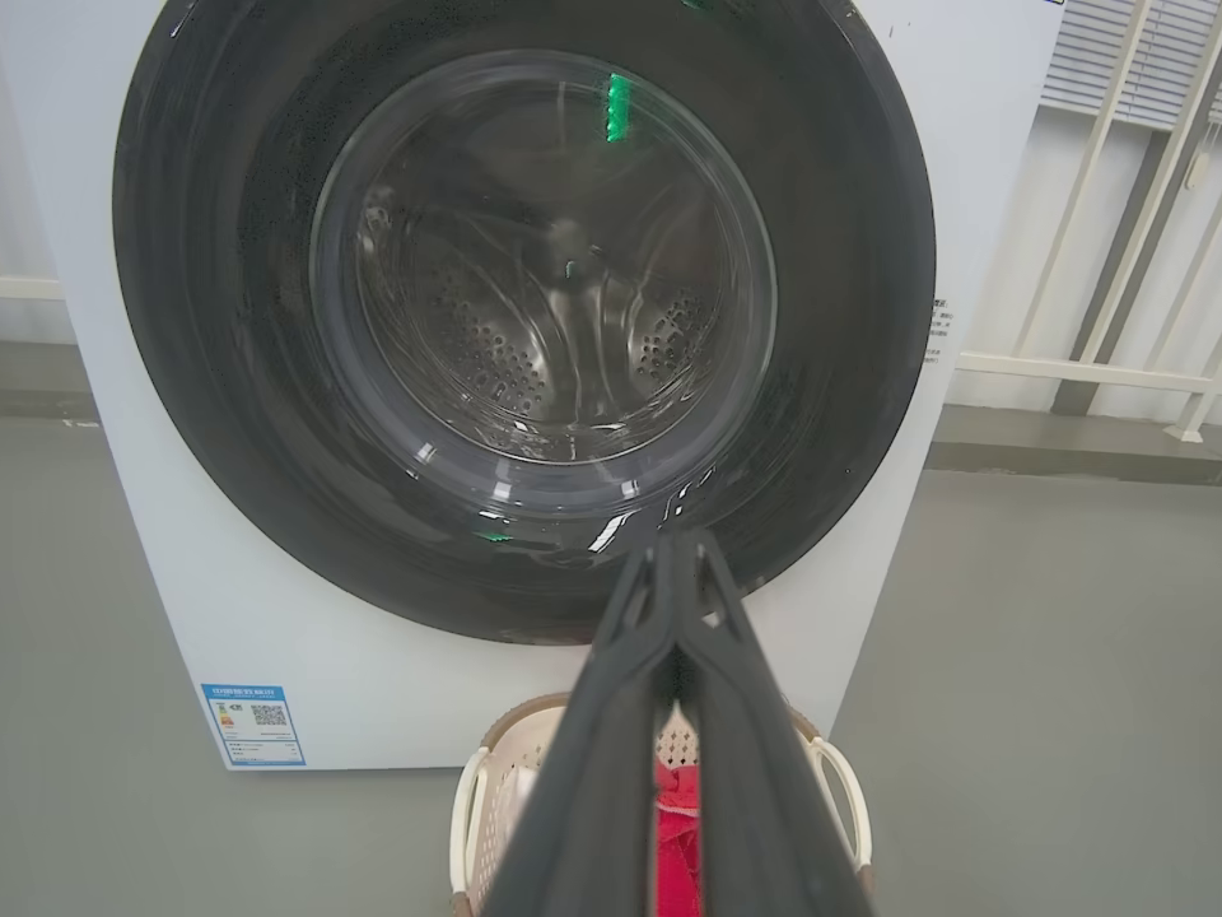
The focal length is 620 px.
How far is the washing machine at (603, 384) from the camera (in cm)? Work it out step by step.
Real span ≈ 57.4 cm
Opposite edges: (92, 384), (946, 384)
Span in pixels = 946 − 92 = 854 px
Distance = focal length × real span / span in pixels = 620 × 57.4 / 854 = 41.7 cm
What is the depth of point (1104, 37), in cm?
117.6
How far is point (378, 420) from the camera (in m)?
0.437
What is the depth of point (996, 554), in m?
1.081
